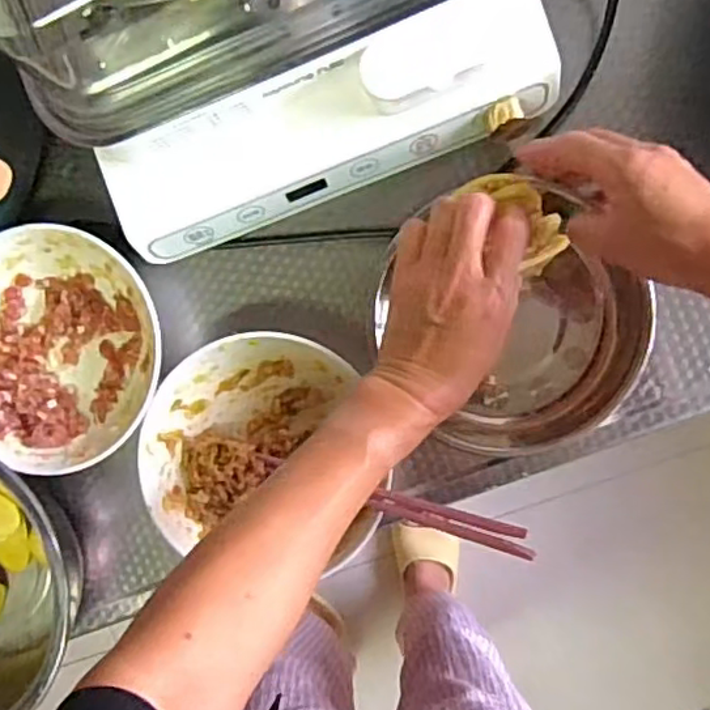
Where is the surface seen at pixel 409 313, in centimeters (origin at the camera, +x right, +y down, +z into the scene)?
(3.3, -2.4, 48.4)

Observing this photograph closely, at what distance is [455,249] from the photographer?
0.471 meters

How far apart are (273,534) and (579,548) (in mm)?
1190

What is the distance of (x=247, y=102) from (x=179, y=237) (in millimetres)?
109

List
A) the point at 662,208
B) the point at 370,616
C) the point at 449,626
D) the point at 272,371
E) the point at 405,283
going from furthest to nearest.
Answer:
the point at 370,616 → the point at 449,626 → the point at 272,371 → the point at 405,283 → the point at 662,208

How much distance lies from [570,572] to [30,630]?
3.645 feet

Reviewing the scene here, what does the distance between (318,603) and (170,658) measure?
3.491 ft

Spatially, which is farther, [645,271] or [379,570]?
[379,570]

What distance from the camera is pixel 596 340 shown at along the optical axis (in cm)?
55.4

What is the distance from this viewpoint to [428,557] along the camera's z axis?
1.322 metres

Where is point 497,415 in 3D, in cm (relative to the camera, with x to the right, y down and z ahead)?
(10.4, 4.7, 56.9)

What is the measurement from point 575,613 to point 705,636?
224 millimetres

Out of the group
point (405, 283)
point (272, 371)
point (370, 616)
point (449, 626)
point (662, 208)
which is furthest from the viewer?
point (370, 616)

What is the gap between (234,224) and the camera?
0.554 m

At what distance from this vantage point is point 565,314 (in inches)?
22.38

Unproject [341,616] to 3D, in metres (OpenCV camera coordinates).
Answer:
(-0.026, 0.491, 1.385)

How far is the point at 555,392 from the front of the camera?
561 millimetres

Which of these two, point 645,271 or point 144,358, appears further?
point 144,358

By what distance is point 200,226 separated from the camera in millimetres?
548

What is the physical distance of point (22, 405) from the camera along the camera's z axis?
0.573 m

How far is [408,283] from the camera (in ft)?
1.596

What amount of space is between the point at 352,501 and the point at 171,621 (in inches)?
5.01

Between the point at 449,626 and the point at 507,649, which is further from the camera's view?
the point at 507,649
